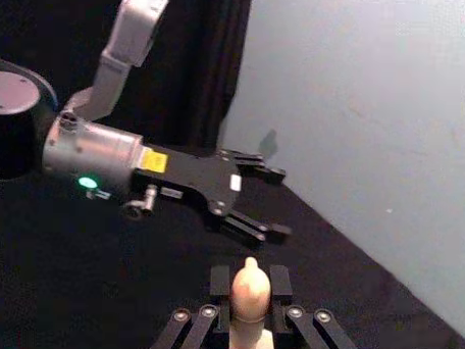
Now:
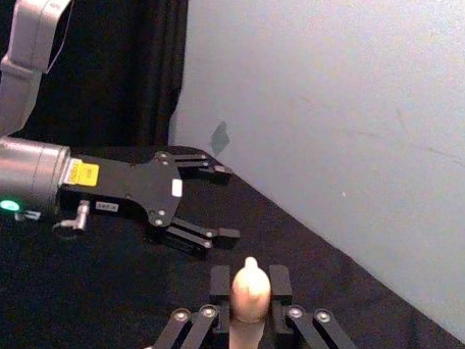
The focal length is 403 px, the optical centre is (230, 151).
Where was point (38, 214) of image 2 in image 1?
[107, 195]
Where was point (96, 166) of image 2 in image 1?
[164, 156]
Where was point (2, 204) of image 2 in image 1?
[81, 181]
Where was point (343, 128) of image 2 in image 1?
[394, 144]
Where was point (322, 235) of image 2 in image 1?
[363, 248]
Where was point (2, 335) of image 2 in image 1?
[66, 299]
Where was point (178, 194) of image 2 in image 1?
[236, 188]
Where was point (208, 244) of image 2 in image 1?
[262, 237]
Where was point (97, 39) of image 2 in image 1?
[160, 42]
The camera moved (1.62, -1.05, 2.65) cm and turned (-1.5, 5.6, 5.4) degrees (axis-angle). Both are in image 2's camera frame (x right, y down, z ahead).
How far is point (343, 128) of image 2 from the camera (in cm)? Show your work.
In image 1: (394, 144)
Lens distortion: small
With the camera's turn undone = (394, 144) rotated by (1.5, -5.6, -5.4) degrees = (348, 121)
Shift in y = 121 - 128 = -7 px, too small to triangulate
Estimated depth ~ 55.7 cm
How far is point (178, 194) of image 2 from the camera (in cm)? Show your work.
In image 1: (236, 188)
Lens distortion: small
With the camera's turn undone = (236, 188) rotated by (1.5, -5.6, -5.4) degrees = (200, 179)
Shift in x = 200 - 178 = 22 px
Pixels from centre = 200 - 230 = -30 px
Depth = (focal length * move right - pixels from centre * move ahead) / shift = (403 * 1.62 - (-30) * 2.65) / 22 = (652.86 - (-79.5)) / 22 = 732.36 / 22 = 33.3 cm
